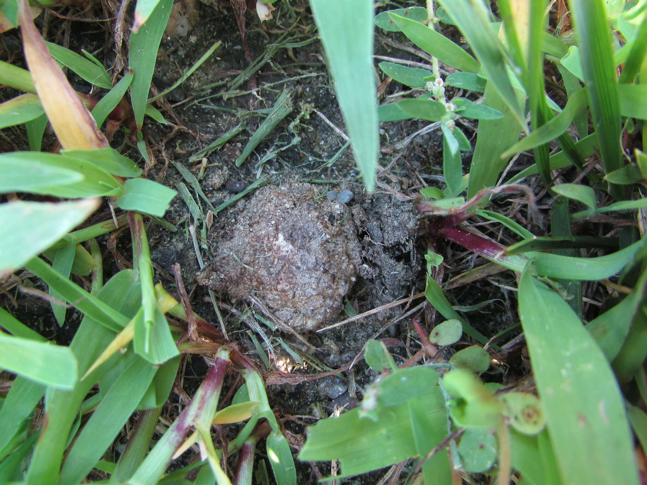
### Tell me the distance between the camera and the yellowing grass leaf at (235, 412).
10.8 cm

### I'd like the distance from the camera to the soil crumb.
12.5 cm

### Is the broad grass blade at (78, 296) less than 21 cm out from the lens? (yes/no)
yes

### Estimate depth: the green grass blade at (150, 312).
9.6 cm

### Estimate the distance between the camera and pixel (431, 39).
11.5 cm

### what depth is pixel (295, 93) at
14.3 cm

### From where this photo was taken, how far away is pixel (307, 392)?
13.4 cm

